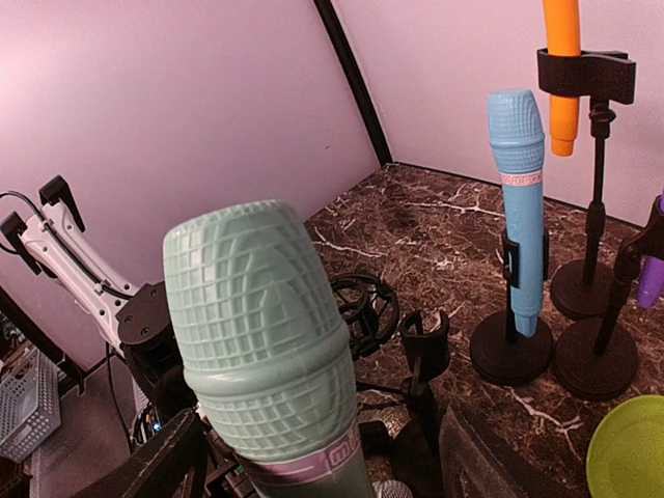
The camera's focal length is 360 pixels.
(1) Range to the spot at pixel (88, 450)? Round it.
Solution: Estimated at 20 inches.
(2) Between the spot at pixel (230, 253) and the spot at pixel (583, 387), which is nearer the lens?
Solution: The spot at pixel (230, 253), I think.
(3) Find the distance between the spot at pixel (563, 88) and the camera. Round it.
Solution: The camera is 10 inches from the spot at pixel (563, 88).
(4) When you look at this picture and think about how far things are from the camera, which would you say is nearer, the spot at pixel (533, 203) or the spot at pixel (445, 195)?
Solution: The spot at pixel (533, 203) is closest.
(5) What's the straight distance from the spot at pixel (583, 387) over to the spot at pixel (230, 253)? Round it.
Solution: They're about 16 inches apart.
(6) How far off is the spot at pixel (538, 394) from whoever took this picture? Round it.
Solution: The camera is 13 inches from the spot at pixel (538, 394).
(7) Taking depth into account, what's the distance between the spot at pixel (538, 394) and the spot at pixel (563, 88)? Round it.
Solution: Approximately 13 inches.
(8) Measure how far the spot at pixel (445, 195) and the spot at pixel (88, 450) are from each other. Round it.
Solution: It's about 36 inches.
